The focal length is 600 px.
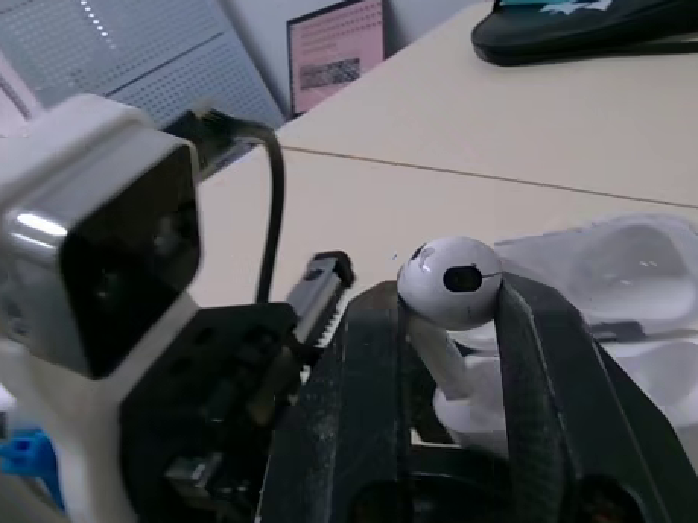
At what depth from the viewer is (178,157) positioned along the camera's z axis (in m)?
0.130

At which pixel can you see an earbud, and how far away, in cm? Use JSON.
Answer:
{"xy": [447, 282], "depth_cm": 9.4}

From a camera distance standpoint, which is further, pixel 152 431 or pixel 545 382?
pixel 152 431

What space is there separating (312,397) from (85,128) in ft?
0.272

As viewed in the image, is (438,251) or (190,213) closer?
(438,251)

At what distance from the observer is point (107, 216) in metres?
0.115

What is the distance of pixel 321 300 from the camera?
0.176 meters

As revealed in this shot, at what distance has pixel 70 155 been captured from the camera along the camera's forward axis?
0.119 m

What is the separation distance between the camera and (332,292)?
7.19 inches

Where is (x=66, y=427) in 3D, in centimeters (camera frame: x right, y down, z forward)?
(-6.0, 3.5, 13.3)

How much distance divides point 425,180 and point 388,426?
16.70 inches

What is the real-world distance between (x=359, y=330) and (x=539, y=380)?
24 millimetres

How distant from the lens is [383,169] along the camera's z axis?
1.736 feet

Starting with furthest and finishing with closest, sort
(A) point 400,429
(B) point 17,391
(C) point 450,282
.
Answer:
(B) point 17,391, (C) point 450,282, (A) point 400,429

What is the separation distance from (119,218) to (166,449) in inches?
2.10

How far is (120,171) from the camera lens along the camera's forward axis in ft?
0.395

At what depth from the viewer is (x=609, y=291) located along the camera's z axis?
110 millimetres

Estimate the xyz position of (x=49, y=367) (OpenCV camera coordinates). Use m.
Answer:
(-0.062, 0.022, 0.129)
